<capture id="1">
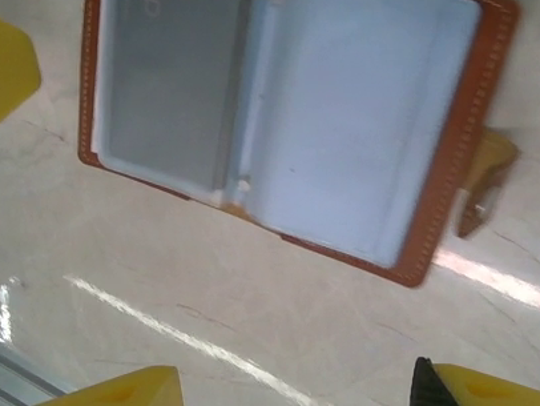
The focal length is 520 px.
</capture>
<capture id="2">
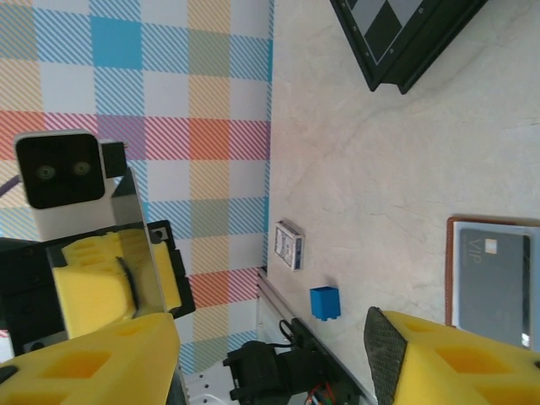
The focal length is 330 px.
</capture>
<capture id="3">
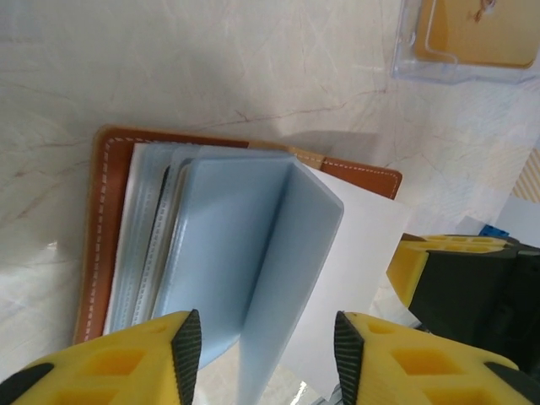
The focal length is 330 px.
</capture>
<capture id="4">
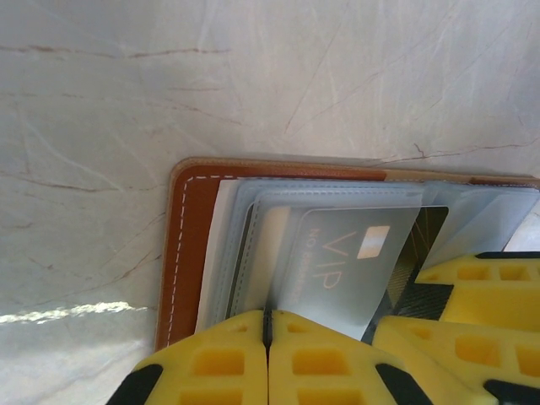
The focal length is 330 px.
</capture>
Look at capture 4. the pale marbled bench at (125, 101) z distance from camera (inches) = 2.2
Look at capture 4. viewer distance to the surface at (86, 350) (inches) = 3.2
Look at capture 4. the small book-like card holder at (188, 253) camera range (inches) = 3.0
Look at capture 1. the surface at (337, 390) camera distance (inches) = 9.2
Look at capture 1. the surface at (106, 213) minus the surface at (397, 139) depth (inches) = 3.1
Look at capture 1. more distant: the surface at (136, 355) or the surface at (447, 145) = surface at (136, 355)
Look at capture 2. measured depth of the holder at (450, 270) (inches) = 11.5
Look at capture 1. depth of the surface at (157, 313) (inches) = 10.3
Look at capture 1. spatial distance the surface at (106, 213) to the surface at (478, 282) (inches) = 6.7
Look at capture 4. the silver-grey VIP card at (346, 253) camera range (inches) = 3.9
